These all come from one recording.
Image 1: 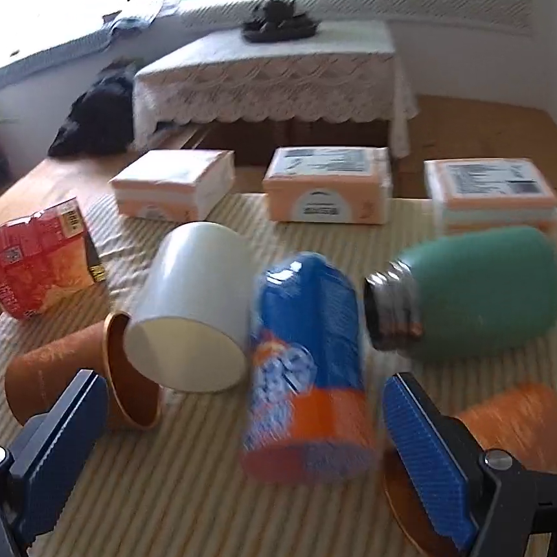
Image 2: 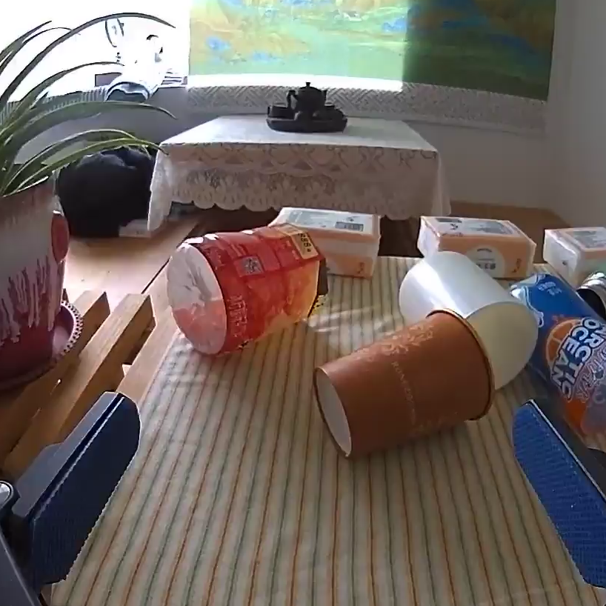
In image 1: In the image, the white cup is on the left.
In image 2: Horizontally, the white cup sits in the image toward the right.
